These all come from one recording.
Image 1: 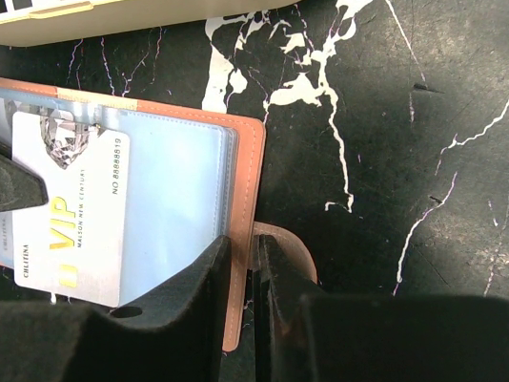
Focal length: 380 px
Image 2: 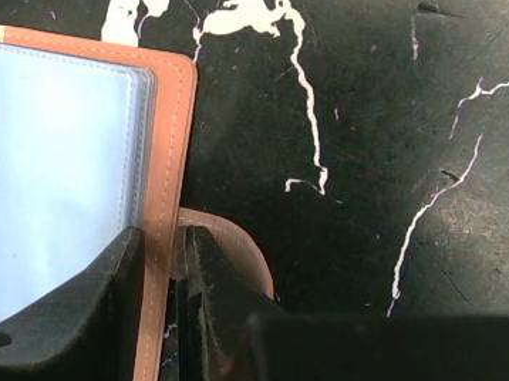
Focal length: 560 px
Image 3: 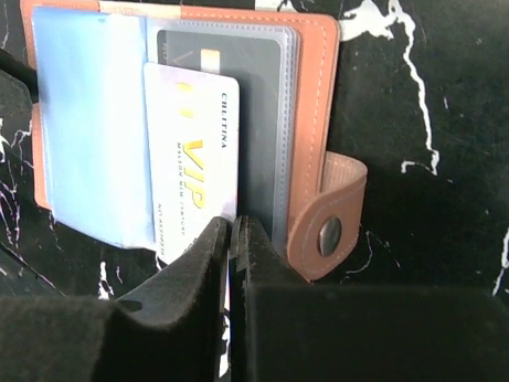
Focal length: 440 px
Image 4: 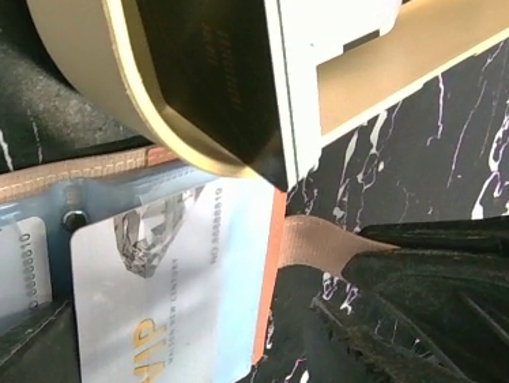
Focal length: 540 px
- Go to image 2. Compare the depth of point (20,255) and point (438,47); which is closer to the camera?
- Point (438,47), I think.
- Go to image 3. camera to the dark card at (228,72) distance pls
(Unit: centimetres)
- Maybe 13.9 cm.
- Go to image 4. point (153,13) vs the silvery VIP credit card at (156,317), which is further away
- The silvery VIP credit card at (156,317) sits farther back.
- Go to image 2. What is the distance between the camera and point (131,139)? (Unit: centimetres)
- Approximately 14.1 cm.
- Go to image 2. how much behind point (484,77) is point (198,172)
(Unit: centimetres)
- Just about 2.2 cm.
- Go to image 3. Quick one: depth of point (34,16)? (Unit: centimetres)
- Roughly 18.3 cm.
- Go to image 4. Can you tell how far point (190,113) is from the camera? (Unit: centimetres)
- The depth is 12.4 cm.
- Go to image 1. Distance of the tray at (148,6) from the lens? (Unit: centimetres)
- Depth: 11.2 cm.
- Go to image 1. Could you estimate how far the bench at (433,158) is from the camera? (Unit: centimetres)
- About 12.4 cm from the camera.
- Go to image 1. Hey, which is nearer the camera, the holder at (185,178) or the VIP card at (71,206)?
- The nearer one is the holder.
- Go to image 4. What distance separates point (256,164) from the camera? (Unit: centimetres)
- Looks like 10.4 cm.
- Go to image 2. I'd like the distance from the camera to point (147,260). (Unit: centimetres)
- I'd estimate 15.4 cm.
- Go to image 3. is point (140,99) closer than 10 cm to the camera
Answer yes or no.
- No
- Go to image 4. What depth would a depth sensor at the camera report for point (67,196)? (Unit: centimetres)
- That's 12.7 cm.
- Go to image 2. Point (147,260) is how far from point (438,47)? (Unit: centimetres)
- Roughly 9.1 cm.
